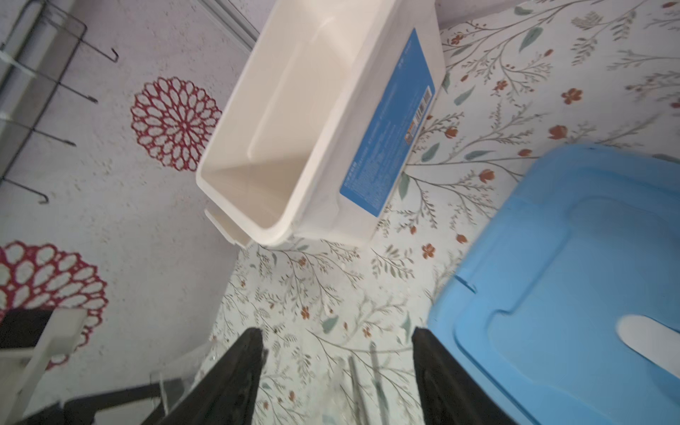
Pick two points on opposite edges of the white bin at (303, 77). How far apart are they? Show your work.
Real size ≈ 26.0 cm
Edge pixels: (239, 78), (407, 155)
Size in pixels = sqrt((407 - 239)^2 + (155 - 78)^2) = 185 px
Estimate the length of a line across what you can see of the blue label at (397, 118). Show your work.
Real size ≈ 18.0 cm
Edge pixels: (358, 205), (425, 59)
Size in pixels = sqrt((425 - 358)^2 + (205 - 59)^2) = 161 px
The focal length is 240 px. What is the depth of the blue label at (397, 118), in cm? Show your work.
Distance from the camera = focal length * real size / size in pixels = 240 * 18.0 / 161 = 26.8 cm
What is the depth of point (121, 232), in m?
0.43
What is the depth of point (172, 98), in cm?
46.7
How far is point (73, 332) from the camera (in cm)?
20.8
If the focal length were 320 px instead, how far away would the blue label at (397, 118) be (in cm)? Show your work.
Distance from the camera = focal length * real size / size in pixels = 320 * 18.0 / 161 = 35.8 cm
